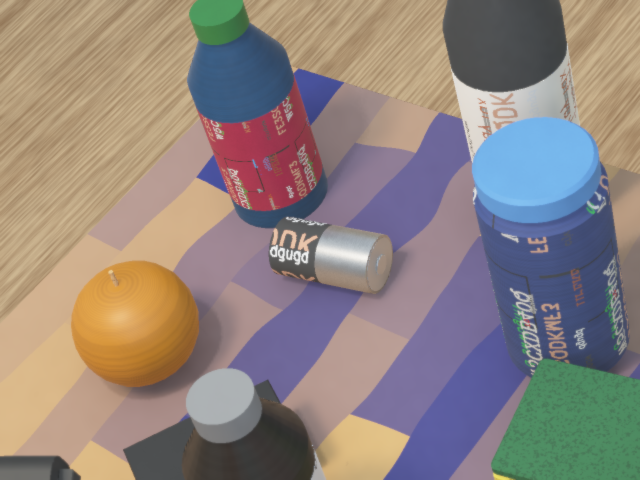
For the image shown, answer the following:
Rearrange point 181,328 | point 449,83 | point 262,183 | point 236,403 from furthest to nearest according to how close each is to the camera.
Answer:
point 449,83
point 262,183
point 181,328
point 236,403

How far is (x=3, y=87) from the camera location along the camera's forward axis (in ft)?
7.014

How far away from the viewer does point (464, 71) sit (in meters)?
0.788

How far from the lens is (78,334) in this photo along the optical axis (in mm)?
833

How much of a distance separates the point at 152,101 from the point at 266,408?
1395 mm

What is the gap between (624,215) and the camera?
0.867 meters

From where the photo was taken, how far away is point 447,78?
1.939 metres

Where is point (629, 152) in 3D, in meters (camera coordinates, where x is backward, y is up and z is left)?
(-1.779, 0.099, -0.349)

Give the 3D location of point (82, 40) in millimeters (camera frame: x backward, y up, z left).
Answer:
(-2171, 274, 326)

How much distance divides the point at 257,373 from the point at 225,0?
0.201m

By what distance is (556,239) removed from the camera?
0.714 m

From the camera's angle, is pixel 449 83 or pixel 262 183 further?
pixel 449 83

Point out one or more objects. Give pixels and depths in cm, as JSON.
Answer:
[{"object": "bottle", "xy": [253, 116], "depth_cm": 86.2}]

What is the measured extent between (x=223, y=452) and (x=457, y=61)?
0.788ft

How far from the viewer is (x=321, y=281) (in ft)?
2.851

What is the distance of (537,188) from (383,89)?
1257 millimetres

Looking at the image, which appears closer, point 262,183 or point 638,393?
point 638,393

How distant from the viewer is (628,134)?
1.799m
